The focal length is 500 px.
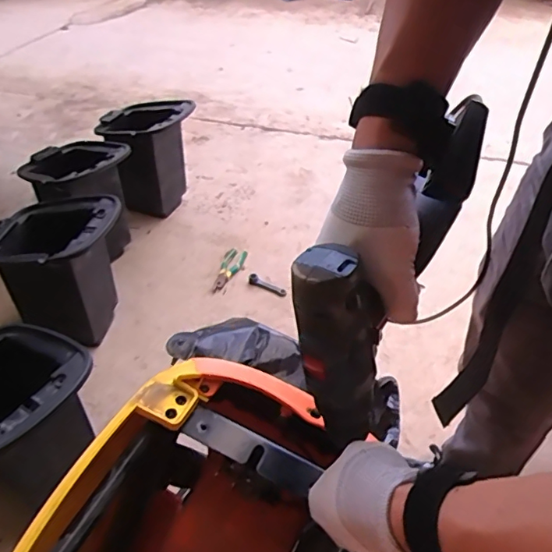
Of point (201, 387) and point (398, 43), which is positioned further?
point (201, 387)

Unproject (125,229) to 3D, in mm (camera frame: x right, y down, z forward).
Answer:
(-496, -153, 1661)

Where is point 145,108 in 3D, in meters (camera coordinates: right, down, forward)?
(-0.474, -0.607, 1.832)

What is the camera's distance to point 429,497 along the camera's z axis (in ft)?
0.922

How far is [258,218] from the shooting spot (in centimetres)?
181.9

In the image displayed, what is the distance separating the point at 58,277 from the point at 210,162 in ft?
3.734

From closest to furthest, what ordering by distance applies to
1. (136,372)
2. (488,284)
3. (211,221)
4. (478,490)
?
1. (478,490)
2. (488,284)
3. (136,372)
4. (211,221)

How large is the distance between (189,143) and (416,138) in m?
2.071

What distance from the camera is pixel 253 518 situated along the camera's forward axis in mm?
578

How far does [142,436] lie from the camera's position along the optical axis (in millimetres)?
472

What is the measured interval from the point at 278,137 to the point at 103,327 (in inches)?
50.62

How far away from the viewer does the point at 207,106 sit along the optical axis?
8.522 feet

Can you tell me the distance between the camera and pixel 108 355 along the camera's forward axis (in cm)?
135.2

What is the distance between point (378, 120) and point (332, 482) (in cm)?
24.8

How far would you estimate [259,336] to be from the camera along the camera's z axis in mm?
616

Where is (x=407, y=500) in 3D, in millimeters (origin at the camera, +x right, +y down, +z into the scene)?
(74, 127, 286)

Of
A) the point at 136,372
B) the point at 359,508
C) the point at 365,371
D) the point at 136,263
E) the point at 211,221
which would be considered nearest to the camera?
the point at 359,508

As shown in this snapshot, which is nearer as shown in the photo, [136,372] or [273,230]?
[136,372]

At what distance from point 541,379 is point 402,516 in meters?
0.368

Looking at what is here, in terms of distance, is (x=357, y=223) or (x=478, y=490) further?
(x=357, y=223)

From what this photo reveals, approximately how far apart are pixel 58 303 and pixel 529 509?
1.101 meters

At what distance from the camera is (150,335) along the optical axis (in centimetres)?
140.8

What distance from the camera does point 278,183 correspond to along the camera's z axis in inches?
79.49
